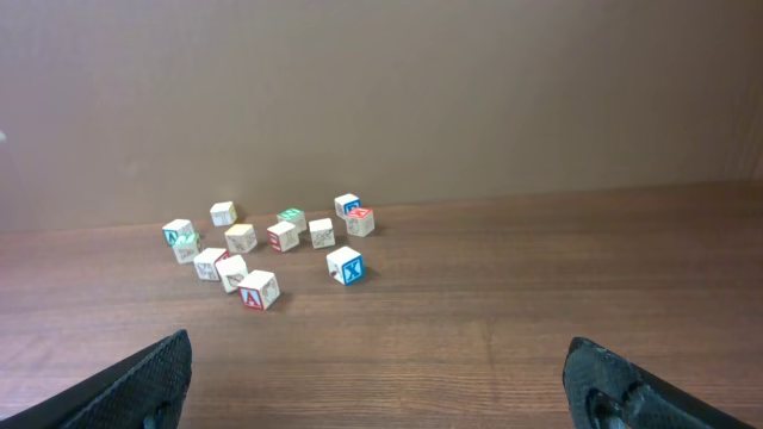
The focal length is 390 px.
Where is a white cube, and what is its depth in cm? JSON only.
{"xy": [346, 260], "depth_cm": 44.6}
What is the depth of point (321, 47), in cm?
54.7
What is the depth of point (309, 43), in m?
0.546
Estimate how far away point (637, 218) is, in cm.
51.4
